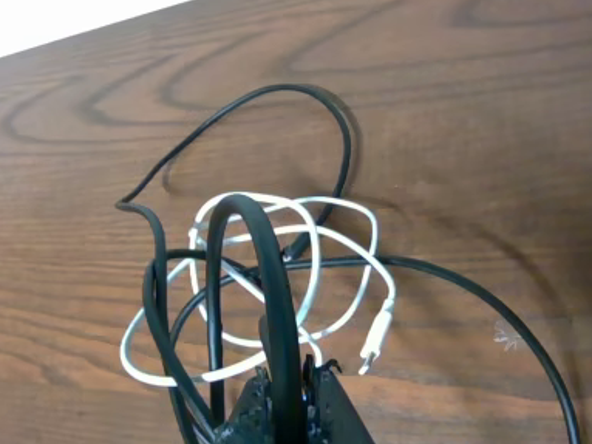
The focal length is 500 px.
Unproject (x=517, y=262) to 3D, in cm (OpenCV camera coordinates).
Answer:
(11.5, 2.1, 26.4)

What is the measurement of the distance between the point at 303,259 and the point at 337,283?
0.084ft

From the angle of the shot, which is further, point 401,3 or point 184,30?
point 184,30

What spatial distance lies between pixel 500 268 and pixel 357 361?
0.295 feet

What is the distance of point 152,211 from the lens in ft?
1.226

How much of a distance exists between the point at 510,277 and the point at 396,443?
103 millimetres

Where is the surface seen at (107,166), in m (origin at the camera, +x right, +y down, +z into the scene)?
(-0.158, -0.047, 0.417)

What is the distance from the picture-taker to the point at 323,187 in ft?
1.074

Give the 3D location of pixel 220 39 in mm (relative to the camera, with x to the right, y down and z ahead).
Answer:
(-65, -155, 428)

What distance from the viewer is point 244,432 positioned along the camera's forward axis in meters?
0.075

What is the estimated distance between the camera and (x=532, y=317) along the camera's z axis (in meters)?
0.250

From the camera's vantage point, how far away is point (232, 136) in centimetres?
37.6

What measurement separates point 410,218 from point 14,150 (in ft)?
1.285

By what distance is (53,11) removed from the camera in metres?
0.497

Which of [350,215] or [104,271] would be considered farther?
[104,271]

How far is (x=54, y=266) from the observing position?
0.391 m

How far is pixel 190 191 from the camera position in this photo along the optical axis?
37.0 cm

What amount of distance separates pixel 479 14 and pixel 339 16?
0.336 ft

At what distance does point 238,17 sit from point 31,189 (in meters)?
0.239

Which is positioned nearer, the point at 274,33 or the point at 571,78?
the point at 571,78

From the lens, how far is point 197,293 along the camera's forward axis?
32.6 centimetres

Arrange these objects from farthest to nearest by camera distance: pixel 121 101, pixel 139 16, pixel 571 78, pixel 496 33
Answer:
pixel 139 16
pixel 121 101
pixel 496 33
pixel 571 78

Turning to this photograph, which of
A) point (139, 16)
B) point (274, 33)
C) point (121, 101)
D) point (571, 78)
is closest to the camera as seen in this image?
point (571, 78)
